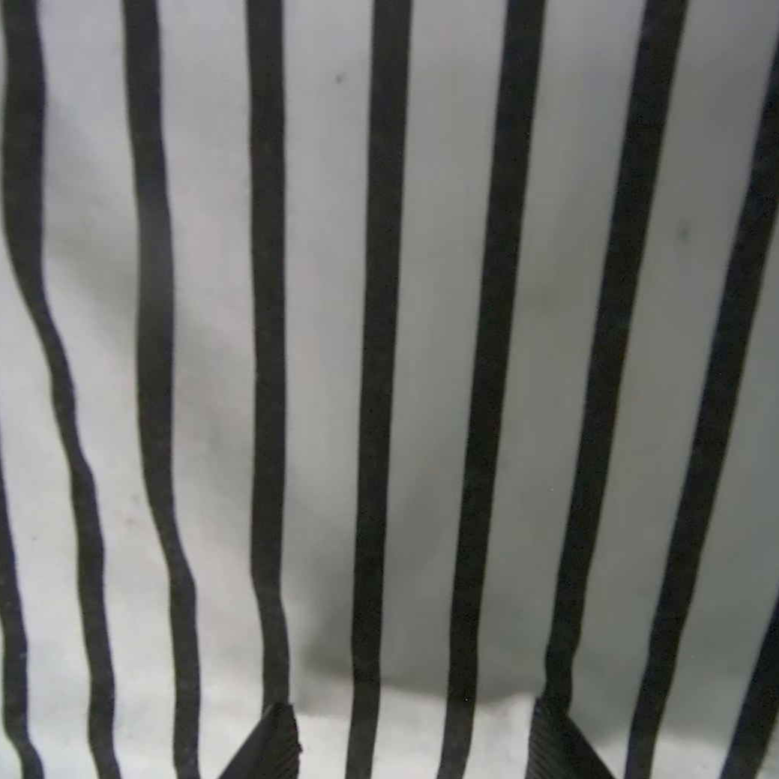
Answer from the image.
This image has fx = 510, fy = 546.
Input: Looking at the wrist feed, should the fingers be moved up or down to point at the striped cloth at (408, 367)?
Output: up
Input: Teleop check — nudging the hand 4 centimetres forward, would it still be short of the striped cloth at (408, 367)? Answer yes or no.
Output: no
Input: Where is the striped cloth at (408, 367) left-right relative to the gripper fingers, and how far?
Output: 0.1 centimetres right
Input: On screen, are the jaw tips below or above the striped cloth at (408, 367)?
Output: below
